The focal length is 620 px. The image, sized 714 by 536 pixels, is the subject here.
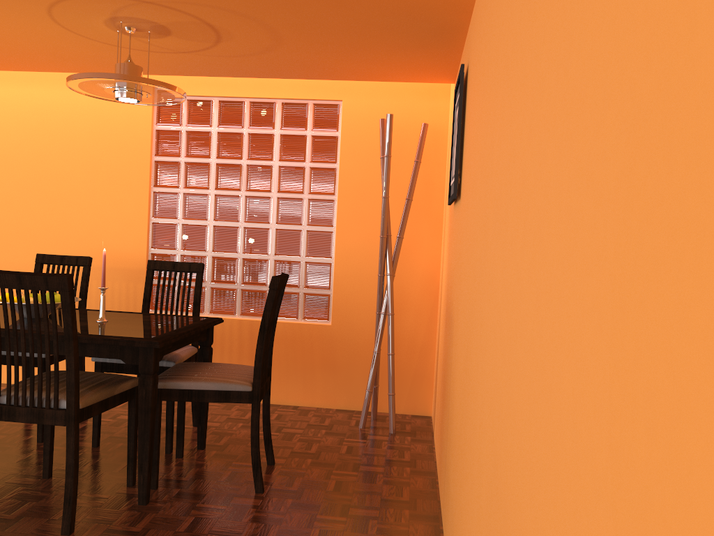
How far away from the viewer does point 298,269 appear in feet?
11.4

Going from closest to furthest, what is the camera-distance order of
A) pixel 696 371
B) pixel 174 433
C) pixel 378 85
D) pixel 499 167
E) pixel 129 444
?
pixel 696 371
pixel 499 167
pixel 129 444
pixel 174 433
pixel 378 85

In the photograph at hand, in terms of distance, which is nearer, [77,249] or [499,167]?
[499,167]

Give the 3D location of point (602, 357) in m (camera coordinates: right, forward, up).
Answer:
(0.19, 0.47, -0.07)

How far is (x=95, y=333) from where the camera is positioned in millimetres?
2146

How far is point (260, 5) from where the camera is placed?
2.08 m

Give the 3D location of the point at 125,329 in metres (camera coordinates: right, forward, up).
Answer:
(-0.86, 2.29, -0.23)

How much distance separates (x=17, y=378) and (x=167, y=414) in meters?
0.79

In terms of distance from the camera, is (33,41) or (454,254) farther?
(33,41)

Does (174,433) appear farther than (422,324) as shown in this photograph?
No

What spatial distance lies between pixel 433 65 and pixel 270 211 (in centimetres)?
128

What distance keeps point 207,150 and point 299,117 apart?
21.9 inches

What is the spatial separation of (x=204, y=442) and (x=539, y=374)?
2.29 metres

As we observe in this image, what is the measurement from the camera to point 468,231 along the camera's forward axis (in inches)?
67.5

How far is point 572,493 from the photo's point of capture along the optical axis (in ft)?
1.75

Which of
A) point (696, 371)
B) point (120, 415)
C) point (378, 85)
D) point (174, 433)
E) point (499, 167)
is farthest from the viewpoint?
point (378, 85)

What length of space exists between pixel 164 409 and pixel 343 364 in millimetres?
987

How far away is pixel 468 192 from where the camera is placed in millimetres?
1812

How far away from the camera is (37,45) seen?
2669mm

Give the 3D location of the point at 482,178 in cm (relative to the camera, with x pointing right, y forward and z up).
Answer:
(29, 142, 21)

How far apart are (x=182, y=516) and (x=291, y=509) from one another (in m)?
0.37

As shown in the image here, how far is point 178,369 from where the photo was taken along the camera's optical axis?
238cm

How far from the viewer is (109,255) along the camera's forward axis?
356 centimetres
